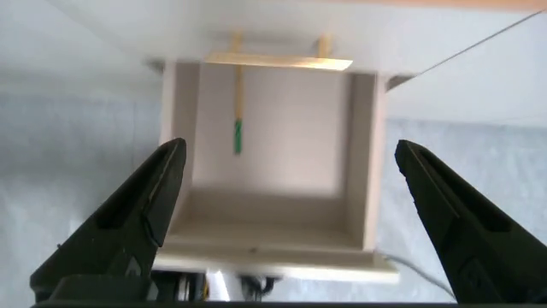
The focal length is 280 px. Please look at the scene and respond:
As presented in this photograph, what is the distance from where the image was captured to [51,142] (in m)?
1.007

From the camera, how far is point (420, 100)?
0.662 metres

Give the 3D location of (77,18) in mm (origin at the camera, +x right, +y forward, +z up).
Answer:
(-187, 266, 129)

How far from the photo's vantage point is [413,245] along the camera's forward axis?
0.988 m

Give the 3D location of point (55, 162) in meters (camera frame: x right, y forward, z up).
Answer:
(-0.794, 1.015, -0.032)

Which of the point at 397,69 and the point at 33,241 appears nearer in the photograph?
the point at 397,69

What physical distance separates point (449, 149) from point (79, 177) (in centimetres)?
133.7

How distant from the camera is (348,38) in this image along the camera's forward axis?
0.305 m

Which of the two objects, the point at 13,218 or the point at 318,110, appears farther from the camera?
the point at 13,218

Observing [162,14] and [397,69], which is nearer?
[162,14]

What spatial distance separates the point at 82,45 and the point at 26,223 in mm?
1097

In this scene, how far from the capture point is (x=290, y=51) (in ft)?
1.149

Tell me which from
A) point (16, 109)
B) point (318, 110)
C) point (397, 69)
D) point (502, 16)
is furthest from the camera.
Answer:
point (16, 109)

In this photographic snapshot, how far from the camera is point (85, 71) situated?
1.572 feet

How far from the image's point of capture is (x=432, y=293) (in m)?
1.037

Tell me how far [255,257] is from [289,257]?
57mm

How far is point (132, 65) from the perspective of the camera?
1.407ft

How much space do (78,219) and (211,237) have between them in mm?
836

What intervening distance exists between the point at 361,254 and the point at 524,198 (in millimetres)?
918

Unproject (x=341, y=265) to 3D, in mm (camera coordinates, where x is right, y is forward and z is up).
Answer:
(112, 454, -183)

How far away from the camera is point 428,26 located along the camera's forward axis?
0.270m

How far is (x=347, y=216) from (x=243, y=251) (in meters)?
0.238

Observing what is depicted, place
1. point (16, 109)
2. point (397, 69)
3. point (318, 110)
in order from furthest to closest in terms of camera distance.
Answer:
point (16, 109) > point (318, 110) > point (397, 69)
